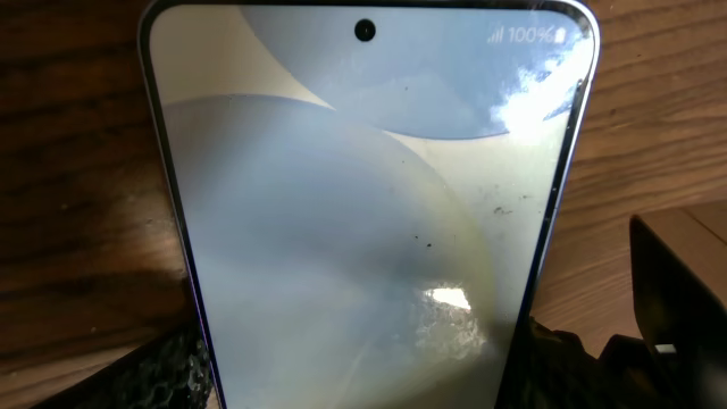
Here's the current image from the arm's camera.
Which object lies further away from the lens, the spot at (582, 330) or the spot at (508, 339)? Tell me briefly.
The spot at (582, 330).

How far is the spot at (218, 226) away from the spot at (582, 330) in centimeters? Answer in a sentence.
They're about 21.9 centimeters apart.

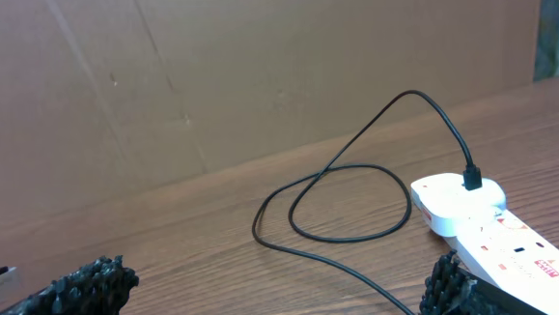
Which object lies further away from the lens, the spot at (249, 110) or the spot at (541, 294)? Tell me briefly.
The spot at (249, 110).

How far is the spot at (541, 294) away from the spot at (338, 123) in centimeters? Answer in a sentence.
They're about 44.0 centimeters apart.

